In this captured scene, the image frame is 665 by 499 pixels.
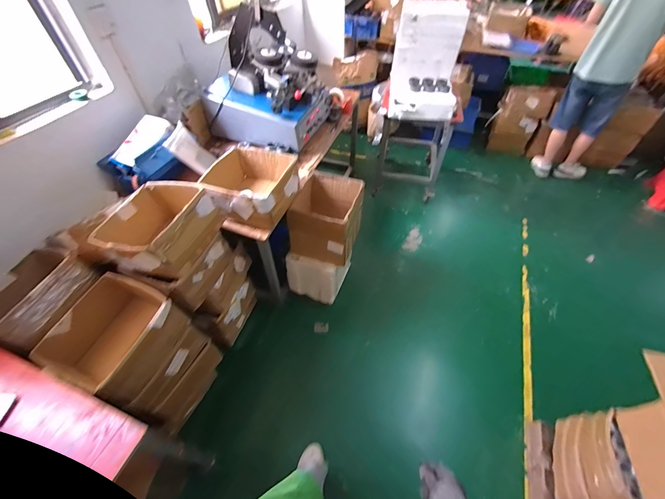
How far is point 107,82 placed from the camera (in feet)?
4.153

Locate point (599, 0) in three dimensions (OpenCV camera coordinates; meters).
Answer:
(1.603, -1.497, 1.758)

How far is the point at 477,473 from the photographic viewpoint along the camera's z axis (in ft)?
4.746

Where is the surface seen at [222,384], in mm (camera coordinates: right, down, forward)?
(-587, 722, 1562)

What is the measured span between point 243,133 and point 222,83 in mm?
282

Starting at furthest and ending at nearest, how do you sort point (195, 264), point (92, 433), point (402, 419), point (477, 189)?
point (477, 189) > point (402, 419) > point (195, 264) > point (92, 433)

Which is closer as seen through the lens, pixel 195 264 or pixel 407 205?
pixel 195 264

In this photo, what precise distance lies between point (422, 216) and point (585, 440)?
4.941 feet

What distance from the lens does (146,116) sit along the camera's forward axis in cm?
138.9

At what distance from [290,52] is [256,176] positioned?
646 millimetres

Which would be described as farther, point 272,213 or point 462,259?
point 462,259

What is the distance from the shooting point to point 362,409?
227.7 cm

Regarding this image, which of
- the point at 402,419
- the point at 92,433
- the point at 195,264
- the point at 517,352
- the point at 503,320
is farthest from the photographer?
the point at 402,419

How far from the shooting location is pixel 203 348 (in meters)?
1.214

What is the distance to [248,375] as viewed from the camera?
1625mm

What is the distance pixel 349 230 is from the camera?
1.429 metres

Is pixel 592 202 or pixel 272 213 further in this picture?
pixel 592 202

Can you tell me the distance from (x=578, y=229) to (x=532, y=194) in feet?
1.444

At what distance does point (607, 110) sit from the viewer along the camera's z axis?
6.641 feet

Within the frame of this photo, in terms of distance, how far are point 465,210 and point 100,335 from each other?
232.5cm

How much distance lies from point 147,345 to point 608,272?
2533 millimetres

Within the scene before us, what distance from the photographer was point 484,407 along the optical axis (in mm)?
1663

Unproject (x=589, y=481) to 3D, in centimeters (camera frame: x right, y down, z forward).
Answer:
(88.1, 79.3, 100.0)
